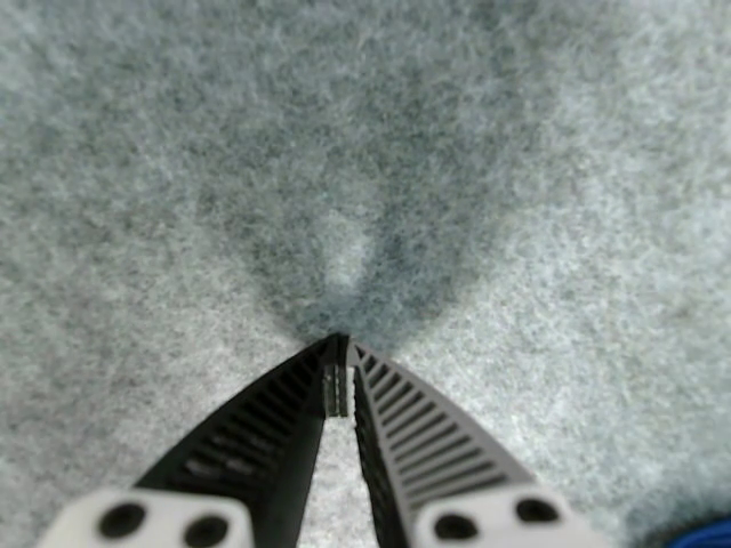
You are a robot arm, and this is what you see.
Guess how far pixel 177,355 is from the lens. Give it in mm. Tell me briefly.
Pixel 177,355 lies at roughly 126 mm from the camera.
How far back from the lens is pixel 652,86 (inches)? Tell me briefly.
Relative to the camera, pixel 652,86 sits at a depth of 4.0 in.
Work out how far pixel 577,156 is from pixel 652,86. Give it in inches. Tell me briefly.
Taking depth into account, pixel 577,156 and pixel 652,86 are 0.7 in apart.
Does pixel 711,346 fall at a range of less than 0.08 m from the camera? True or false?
false
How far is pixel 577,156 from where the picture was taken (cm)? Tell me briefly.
The distance from the camera to pixel 577,156 is 10.8 cm.
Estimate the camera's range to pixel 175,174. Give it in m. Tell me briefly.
In camera coordinates, pixel 175,174 has a depth of 0.109 m.
